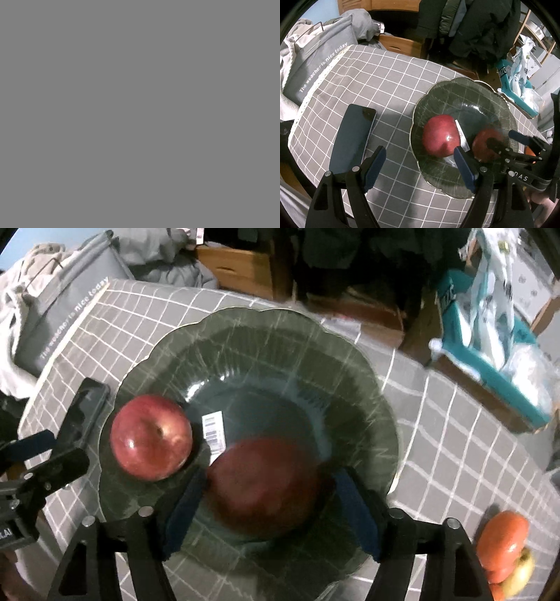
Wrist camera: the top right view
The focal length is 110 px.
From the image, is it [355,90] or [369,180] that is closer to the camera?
[369,180]

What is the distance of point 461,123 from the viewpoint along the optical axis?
0.23 meters

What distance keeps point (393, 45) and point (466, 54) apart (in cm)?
49.6

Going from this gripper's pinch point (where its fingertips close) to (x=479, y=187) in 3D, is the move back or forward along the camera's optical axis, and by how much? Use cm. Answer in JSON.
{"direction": "back", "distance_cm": 7.6}

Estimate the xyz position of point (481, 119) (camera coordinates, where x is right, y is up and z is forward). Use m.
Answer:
(0.157, -0.004, 0.236)

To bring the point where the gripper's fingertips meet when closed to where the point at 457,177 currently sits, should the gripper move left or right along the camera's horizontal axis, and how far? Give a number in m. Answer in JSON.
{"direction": "right", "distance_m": 0.075}

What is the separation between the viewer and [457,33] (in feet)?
1.03

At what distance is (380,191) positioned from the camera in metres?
0.16

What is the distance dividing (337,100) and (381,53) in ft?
0.57

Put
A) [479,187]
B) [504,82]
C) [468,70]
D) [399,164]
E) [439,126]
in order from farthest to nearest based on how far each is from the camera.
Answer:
[468,70] > [504,82] > [399,164] > [439,126] > [479,187]

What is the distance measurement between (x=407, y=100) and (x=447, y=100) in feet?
0.30

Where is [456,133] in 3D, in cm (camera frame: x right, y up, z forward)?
(5.7, -2.3, 15.9)

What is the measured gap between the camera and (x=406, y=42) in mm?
559

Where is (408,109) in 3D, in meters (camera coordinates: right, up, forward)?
(-0.022, 0.019, 0.232)

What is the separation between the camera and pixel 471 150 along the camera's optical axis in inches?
8.16

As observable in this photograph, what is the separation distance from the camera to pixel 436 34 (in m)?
0.38

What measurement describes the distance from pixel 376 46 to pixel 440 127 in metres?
0.71

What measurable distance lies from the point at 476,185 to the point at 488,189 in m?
0.01

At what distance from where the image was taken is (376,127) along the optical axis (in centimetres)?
20.9

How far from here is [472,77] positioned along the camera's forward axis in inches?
24.23

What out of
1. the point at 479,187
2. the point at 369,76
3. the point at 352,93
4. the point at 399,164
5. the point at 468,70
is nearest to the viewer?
the point at 479,187

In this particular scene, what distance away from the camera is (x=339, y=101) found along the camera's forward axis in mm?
206

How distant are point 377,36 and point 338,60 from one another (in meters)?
0.51

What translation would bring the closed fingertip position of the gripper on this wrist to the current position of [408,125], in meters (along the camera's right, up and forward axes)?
(-0.022, 0.020, 0.091)

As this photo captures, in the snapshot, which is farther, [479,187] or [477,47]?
[477,47]

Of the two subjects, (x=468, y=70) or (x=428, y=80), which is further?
(x=468, y=70)

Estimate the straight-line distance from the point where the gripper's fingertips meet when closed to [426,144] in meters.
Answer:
0.03
